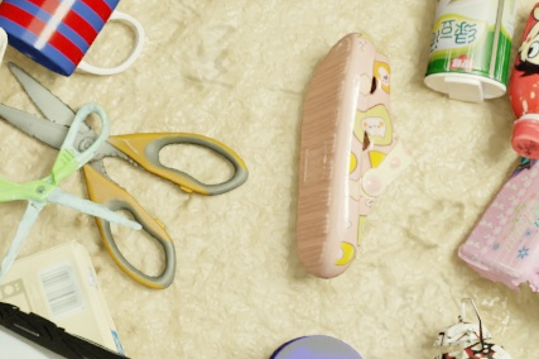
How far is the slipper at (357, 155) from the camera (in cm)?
92.7
